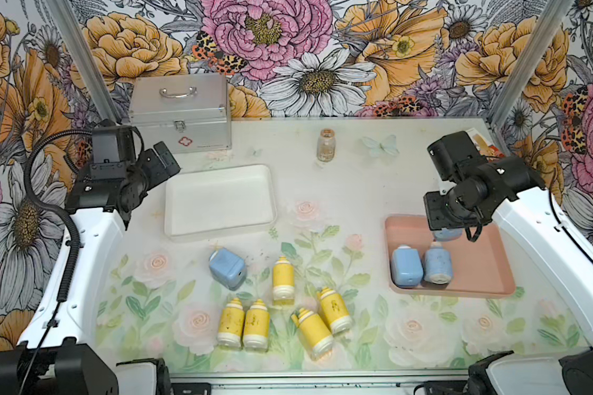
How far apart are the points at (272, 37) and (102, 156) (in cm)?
60.2
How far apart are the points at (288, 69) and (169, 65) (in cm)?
33.4
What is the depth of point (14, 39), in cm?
83.0
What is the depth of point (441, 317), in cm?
86.5
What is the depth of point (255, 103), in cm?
124.1
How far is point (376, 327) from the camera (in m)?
0.850
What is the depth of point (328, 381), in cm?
79.2
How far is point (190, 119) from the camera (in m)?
1.071
